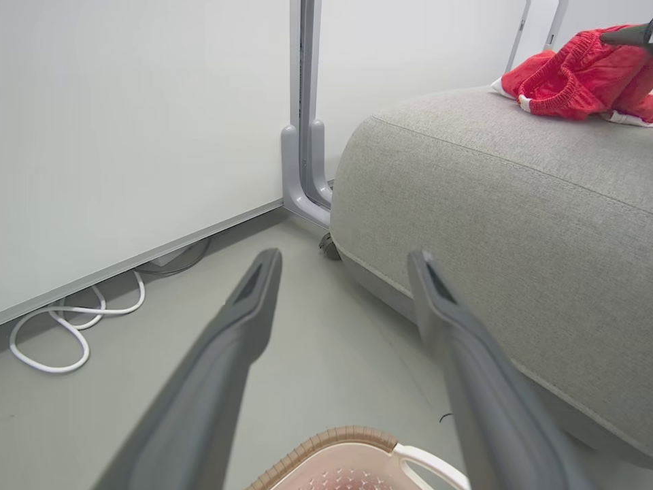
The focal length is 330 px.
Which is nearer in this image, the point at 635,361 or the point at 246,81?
the point at 635,361

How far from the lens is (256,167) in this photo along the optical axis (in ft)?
2.210

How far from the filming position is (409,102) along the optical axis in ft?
1.505

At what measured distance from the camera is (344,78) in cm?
72.7

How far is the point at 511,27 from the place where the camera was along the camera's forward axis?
119.4 centimetres

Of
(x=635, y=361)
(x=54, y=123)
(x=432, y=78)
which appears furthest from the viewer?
(x=432, y=78)

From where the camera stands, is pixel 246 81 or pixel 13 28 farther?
pixel 246 81

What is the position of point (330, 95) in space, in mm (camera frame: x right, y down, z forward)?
(9, -331, 723)

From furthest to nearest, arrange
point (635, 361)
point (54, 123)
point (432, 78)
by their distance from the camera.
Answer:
1. point (432, 78)
2. point (54, 123)
3. point (635, 361)

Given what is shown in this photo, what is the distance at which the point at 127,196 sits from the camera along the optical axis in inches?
20.68

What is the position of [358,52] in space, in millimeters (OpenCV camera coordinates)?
(71, -429, 718)

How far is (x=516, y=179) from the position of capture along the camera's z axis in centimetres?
31.8

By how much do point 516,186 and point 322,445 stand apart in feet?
0.989

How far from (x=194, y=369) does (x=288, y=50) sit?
0.658 meters

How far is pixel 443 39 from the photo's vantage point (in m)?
0.917

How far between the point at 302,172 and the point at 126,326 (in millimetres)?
460

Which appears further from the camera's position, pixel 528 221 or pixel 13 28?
pixel 13 28

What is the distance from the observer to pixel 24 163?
41.9cm

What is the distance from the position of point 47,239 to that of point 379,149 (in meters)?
0.472

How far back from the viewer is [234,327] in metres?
0.079

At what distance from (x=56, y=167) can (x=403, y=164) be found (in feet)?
1.468

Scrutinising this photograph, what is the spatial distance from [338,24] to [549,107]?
467 mm

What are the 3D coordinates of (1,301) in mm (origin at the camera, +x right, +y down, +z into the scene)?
(-441, 76, 468)
